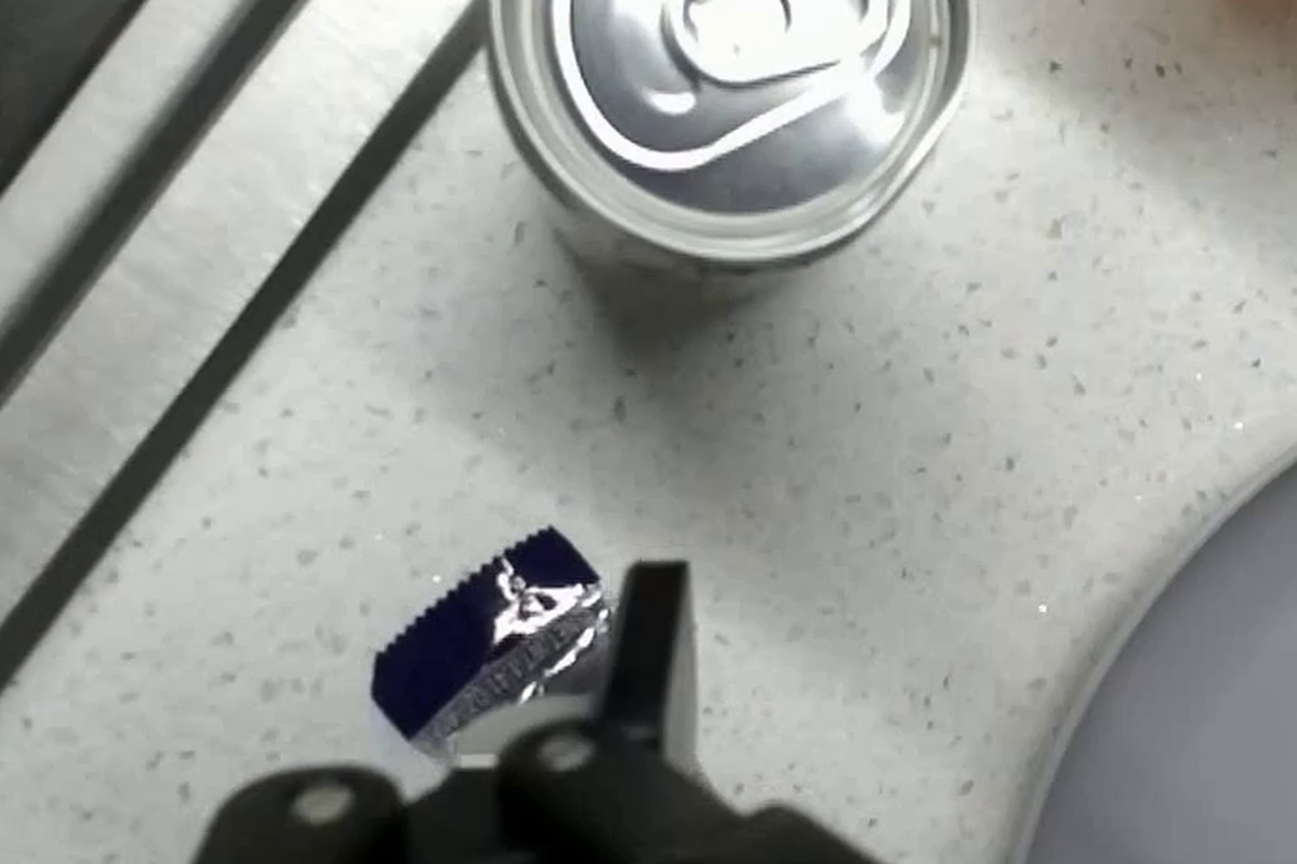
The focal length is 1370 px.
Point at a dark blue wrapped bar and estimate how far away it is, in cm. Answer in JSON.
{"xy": [490, 639], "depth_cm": 24.8}
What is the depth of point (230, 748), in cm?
25.1
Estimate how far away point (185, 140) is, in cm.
24.4
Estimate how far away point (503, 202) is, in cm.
25.2
